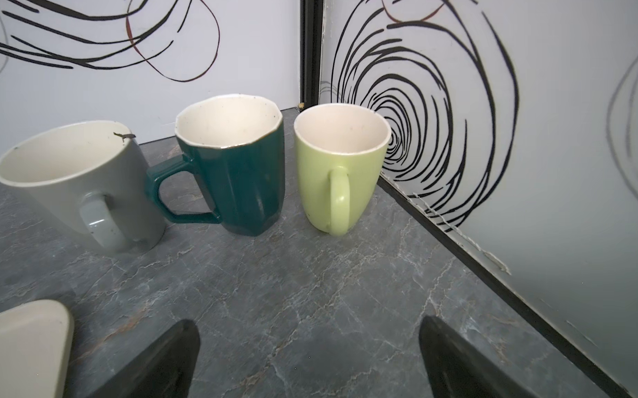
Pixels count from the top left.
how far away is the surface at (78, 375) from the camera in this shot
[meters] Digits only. 0.15
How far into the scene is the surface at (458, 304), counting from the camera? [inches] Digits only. 8
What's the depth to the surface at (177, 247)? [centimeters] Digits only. 23
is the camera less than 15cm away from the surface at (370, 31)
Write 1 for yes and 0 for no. 0
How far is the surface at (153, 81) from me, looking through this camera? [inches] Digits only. 14
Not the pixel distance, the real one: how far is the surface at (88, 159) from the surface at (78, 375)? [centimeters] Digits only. 15
